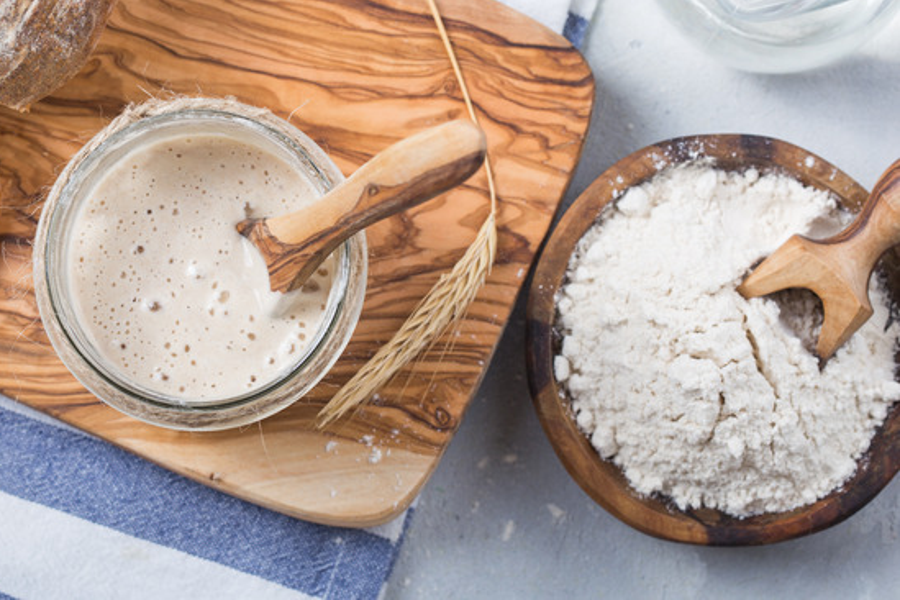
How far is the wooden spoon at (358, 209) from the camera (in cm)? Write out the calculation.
Edges: (262, 258), (486, 144)
True span across the view ≈ 6.6 cm
Span in pixels = √((486 - 262)² + (258 - 144)²) = 251 px
Focal length ≈ 1650 px
Depth = focal length × true span / span in pixels = 1650 × 6.6 / 251 = 43.4 cm
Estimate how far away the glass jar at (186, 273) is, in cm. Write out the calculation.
Edges: (31, 262), (366, 262)
True span across the view ≈ 9.9 cm
Span in pixels = 366 - 31 = 335 px
Depth = focal length × true span / span in pixels = 1650 × 9.9 / 335 = 48.8 cm
